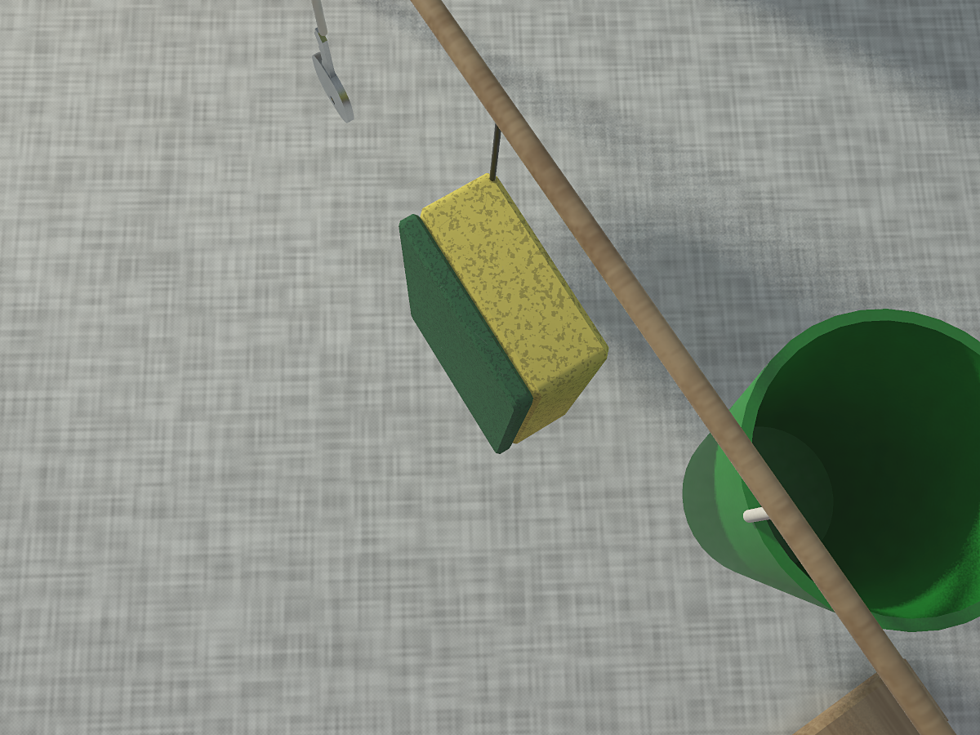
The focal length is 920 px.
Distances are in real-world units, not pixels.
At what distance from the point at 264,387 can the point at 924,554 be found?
0.28 m

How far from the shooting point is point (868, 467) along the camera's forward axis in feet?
0.96

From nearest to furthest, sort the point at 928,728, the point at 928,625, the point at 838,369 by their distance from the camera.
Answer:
the point at 928,728 → the point at 928,625 → the point at 838,369

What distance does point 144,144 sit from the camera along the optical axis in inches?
17.45

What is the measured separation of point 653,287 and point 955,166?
6.65 inches

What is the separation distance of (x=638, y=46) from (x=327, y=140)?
164 mm

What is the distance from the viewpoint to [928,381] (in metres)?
0.25

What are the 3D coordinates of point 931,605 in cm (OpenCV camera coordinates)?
(10.7, 5.8, 22.3)

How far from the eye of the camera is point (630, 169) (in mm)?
452

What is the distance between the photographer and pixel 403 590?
1.324 ft

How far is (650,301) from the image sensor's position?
0.20m

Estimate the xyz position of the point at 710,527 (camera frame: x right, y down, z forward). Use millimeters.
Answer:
(66, 48, 275)

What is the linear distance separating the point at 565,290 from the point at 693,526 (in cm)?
10.5

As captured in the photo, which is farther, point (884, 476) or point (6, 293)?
point (6, 293)

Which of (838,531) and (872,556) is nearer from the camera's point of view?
(872,556)

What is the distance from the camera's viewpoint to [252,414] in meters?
0.42

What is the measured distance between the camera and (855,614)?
7.43 inches
